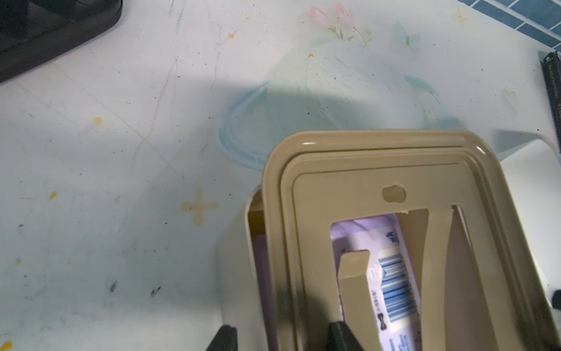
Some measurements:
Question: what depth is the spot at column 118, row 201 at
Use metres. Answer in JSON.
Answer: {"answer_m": 0.163}

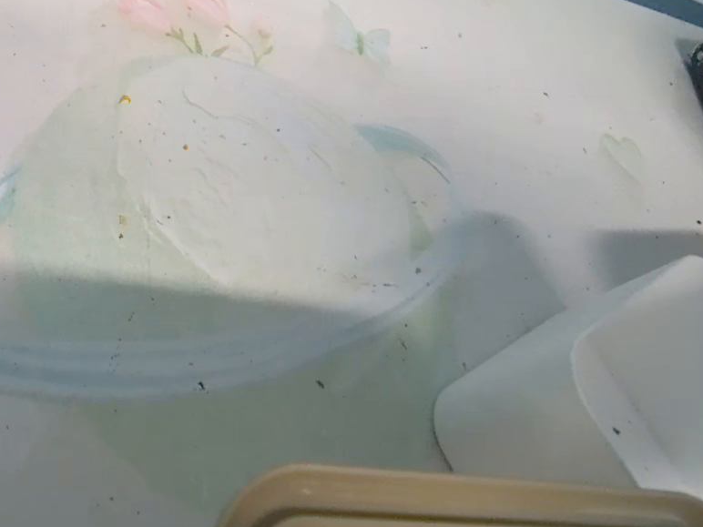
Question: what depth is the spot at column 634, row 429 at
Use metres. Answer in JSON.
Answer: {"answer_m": 0.332}

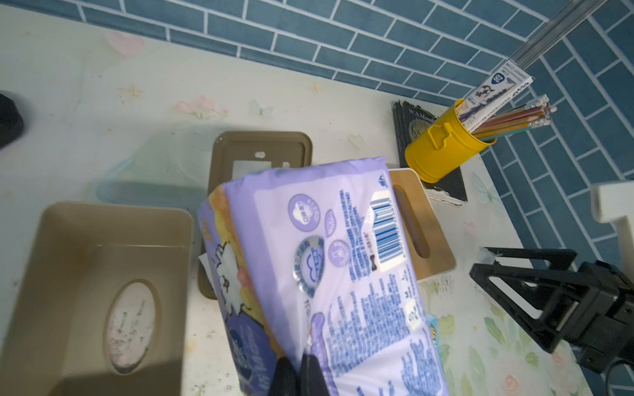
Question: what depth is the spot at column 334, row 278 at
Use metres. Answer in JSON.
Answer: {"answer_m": 0.103}

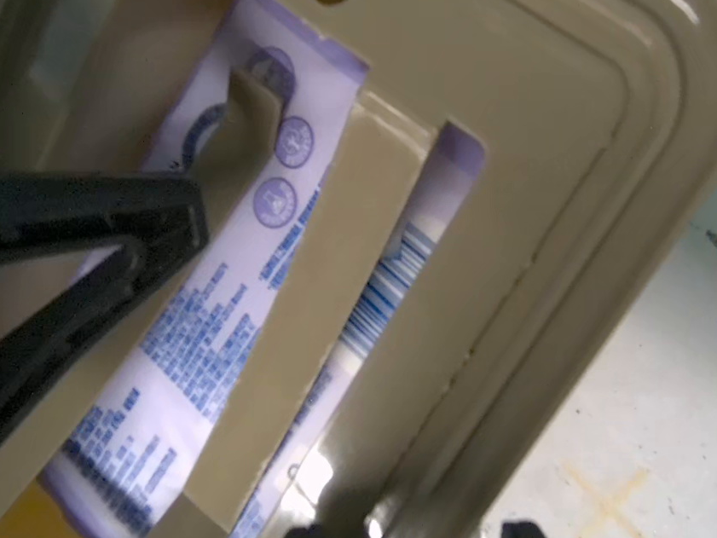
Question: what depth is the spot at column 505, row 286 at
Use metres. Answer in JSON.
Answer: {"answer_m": 0.093}

